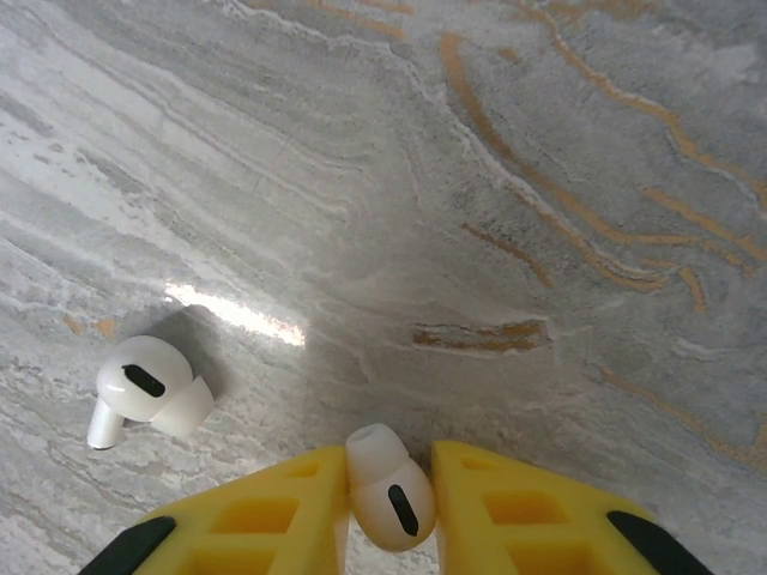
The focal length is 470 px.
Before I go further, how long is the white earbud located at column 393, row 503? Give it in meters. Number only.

0.023

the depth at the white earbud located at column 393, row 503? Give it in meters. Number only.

0.082

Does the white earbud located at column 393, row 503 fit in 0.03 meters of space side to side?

yes

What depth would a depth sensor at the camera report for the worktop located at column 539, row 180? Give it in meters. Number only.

0.076

